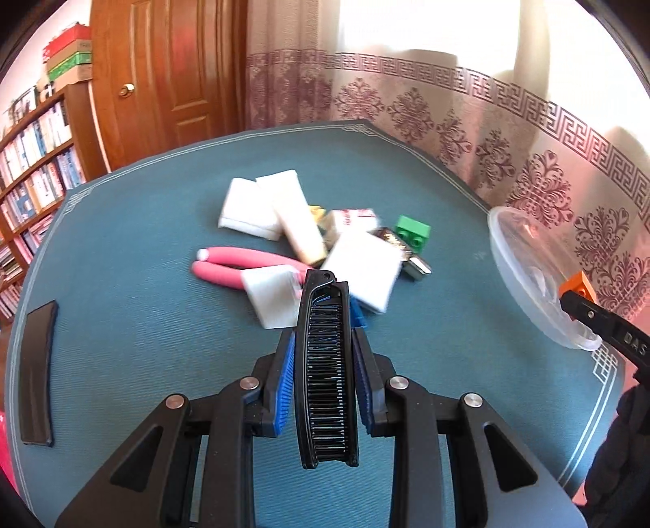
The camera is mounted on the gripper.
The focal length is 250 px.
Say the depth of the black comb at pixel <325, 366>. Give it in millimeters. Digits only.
101
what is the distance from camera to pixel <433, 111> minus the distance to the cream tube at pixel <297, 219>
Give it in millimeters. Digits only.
196
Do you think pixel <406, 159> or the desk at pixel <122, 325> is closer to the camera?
desk at pixel <122, 325>
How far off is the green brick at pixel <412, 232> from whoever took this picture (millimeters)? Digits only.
218
